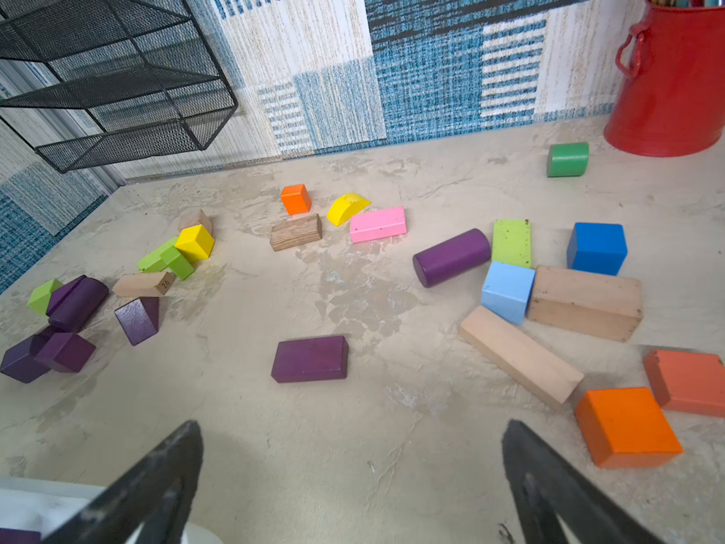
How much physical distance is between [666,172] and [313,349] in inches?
14.36

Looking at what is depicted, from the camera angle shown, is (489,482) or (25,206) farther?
(25,206)

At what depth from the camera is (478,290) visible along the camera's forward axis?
0.265m

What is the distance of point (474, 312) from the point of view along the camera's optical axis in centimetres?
23.6

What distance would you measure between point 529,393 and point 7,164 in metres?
0.857

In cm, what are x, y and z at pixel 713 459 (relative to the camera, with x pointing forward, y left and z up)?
(16.7, -18.4, -9.2)

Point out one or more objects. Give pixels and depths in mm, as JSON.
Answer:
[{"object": "oblong brick", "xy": [309, 359], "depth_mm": 243}]

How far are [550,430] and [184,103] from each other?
650 mm

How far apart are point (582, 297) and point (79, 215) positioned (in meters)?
0.876

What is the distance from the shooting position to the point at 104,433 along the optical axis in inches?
10.28

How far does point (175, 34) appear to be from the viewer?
444mm

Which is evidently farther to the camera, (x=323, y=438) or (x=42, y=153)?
(x=42, y=153)

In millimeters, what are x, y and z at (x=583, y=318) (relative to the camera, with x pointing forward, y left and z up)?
(211, -149, -30)

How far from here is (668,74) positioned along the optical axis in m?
0.275

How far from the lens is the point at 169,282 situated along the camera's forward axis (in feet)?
1.214

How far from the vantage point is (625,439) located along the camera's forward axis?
6.13 inches

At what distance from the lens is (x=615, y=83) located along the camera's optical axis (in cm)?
39.2

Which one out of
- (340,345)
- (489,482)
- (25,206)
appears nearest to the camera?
(489,482)
